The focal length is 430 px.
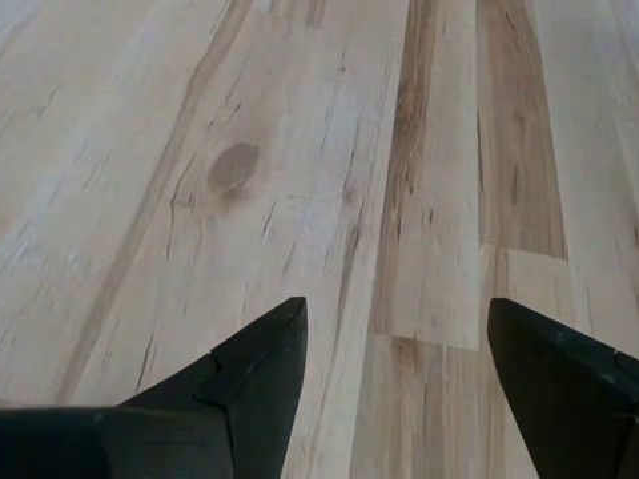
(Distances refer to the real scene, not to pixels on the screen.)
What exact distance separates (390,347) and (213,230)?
0.08 m

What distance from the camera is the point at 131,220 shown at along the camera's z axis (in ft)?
0.56

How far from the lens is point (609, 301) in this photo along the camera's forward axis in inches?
7.00

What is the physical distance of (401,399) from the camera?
149 mm

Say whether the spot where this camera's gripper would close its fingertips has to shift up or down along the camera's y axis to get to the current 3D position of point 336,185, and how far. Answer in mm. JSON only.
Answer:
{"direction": "up", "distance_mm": 43}

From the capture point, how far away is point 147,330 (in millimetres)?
152

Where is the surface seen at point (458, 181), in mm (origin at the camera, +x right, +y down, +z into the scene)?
(67, -28, 201)

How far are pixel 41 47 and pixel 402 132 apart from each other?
0.17 meters

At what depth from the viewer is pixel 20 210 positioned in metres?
0.17

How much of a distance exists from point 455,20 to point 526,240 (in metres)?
0.16

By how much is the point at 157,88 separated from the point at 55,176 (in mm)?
61

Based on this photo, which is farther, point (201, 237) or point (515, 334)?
point (201, 237)

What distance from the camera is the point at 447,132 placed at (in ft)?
0.71

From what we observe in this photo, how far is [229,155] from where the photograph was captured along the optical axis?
193 mm

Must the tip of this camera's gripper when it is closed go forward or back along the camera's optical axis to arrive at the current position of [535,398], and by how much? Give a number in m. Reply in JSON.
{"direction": "back", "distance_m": 0.029}

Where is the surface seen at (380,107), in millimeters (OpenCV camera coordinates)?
(32, -68, 219)

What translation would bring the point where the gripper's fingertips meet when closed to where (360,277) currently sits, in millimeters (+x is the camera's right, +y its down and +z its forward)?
(-5, -4, 63)

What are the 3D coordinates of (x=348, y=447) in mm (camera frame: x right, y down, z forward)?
(10, 69, 140)

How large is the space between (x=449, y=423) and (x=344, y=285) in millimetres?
63

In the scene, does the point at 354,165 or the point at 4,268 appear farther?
the point at 354,165

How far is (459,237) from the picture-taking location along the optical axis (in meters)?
0.18

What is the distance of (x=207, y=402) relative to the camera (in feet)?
0.19

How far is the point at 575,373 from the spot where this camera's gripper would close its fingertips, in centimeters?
4.7

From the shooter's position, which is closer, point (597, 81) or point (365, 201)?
point (365, 201)

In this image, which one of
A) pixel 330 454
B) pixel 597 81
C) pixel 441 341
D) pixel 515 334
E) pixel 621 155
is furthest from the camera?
pixel 597 81

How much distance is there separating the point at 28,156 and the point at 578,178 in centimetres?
25.3

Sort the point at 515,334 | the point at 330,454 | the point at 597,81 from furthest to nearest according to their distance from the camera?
1. the point at 597,81
2. the point at 330,454
3. the point at 515,334
